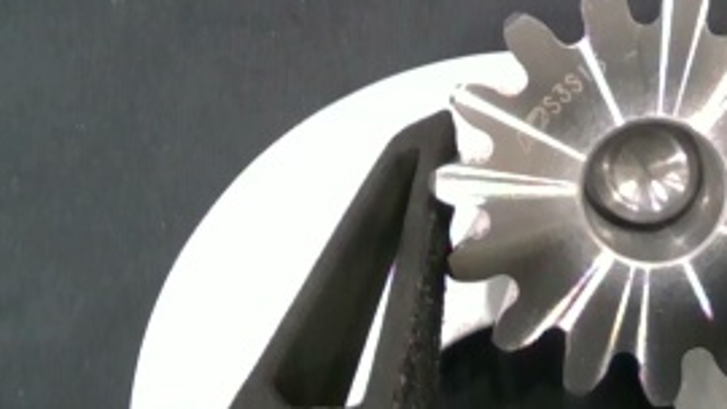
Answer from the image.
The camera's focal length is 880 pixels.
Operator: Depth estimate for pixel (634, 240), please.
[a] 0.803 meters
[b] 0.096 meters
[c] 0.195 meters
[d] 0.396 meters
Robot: [b] 0.096 meters
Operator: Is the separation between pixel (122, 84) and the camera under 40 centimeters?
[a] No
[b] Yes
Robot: [b] Yes
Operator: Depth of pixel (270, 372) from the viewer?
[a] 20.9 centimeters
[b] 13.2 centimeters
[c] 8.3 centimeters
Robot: [c] 8.3 centimeters
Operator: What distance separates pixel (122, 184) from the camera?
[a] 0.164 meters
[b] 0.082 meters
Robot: [a] 0.164 meters
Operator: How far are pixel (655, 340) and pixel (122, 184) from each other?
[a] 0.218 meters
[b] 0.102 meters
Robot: [b] 0.102 meters
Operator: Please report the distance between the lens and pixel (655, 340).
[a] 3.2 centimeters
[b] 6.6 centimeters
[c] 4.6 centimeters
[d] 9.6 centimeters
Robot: [d] 9.6 centimeters
